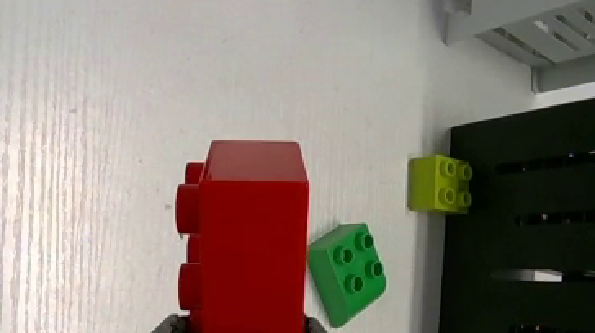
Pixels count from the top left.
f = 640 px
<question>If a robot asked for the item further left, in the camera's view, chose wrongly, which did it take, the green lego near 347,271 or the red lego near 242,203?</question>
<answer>the green lego</answer>
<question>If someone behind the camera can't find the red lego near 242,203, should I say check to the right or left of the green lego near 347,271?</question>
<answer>left</answer>
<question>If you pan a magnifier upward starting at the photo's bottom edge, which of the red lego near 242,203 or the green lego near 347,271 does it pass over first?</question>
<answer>the green lego</answer>
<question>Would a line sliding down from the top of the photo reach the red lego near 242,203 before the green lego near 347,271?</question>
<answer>yes</answer>
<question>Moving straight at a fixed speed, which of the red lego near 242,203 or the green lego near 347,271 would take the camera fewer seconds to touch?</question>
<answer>the red lego</answer>
